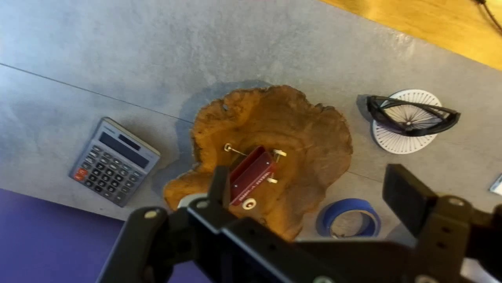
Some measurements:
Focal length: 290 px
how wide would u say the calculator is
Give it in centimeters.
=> It measures about 10.1 centimeters.
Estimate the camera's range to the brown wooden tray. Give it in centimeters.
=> Maybe 43.7 centimeters.
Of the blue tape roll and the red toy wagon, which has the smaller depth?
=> The red toy wagon is nearer.
